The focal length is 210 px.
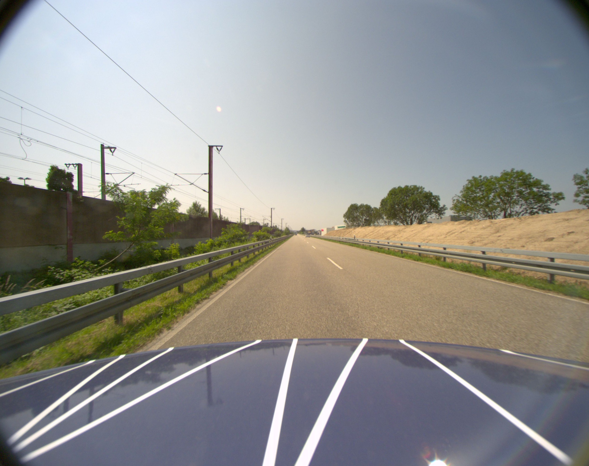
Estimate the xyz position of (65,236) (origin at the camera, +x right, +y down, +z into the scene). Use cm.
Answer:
(-983, 7, 883)

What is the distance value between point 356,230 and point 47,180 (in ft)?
183

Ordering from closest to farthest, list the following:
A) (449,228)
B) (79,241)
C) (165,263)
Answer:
(79,241)
(165,263)
(449,228)

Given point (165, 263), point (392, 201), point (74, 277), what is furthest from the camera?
point (392, 201)

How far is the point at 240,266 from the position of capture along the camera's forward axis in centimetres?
1063

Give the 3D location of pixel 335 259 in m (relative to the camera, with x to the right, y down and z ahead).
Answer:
(2.40, 1.47, 12.37)

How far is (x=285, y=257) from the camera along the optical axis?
46.8 ft

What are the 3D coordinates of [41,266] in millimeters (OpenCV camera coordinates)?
(-9823, 1196, 8010)

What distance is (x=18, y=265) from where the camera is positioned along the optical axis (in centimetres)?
732

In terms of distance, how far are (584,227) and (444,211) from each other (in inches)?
1440

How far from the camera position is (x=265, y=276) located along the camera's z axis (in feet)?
26.9

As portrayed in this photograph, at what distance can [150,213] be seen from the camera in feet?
30.5

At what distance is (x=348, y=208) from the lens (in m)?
68.9

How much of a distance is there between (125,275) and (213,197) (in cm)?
1640

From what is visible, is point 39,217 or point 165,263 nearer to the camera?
point 39,217

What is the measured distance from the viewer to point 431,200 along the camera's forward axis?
37.9 meters

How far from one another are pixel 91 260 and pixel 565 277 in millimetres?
17147

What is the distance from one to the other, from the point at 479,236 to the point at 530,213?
67.9 ft

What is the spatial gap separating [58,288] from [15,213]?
10.4 ft

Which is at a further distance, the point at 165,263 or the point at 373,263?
the point at 165,263

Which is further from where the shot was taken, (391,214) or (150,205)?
(391,214)

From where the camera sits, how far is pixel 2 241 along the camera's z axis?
6.93 meters

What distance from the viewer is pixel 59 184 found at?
1390 inches
